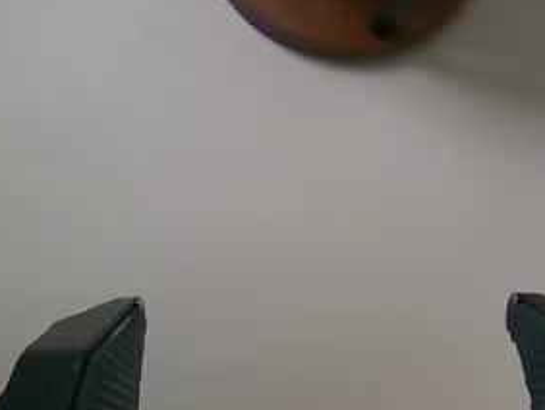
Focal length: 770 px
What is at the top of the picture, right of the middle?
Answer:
A blurry, brown, rounded object
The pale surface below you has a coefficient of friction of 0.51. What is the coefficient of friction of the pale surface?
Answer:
Its coefficient of friction is 0.51.
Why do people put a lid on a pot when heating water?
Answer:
A lid keeps the heat in, so the water boils sooner.
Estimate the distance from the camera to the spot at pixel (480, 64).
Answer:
approx. 27.8 cm
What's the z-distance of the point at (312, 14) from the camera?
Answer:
approx. 26.9 cm
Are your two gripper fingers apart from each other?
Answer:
Yes, they're apart
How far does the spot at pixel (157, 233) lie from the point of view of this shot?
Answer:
approx. 25.3 cm
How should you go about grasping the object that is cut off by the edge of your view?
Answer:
Get it fully in view, then grip gently
